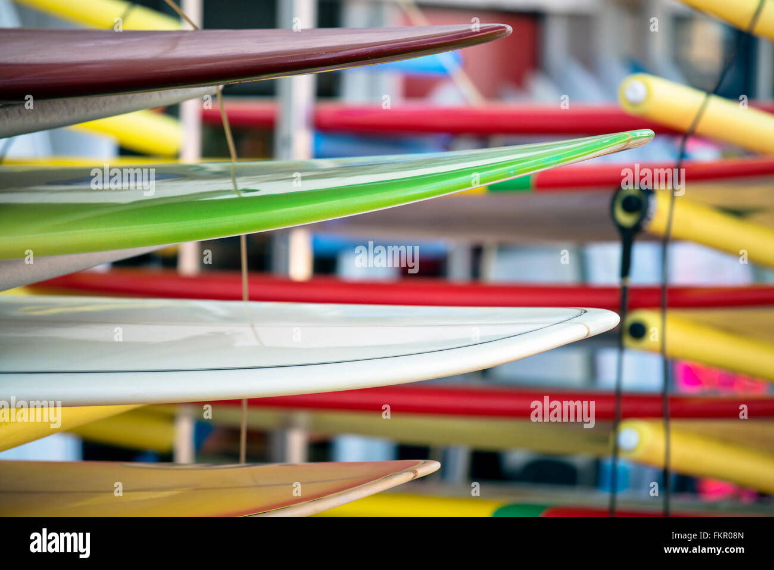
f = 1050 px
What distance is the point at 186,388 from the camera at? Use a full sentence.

The depth of the point at 186,388 is 4.2 feet.

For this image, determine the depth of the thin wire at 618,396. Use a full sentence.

The z-distance from the camera to the thin wire at 618,396 is 5.5 feet.

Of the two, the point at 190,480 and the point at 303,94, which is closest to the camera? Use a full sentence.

In this photo, of the point at 190,480 and the point at 303,94, the one closer to the camera is the point at 190,480.

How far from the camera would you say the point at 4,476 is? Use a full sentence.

The distance between the camera and the point at 4,476 comes out to 4.8 feet.

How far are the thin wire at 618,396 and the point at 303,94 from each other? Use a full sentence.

A string stretched from the thin wire at 618,396 to the point at 303,94 would measure 3.7 feet.

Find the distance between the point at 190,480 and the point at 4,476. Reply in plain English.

Straight-line distance, the point at 190,480 to the point at 4,476: 0.9 feet.

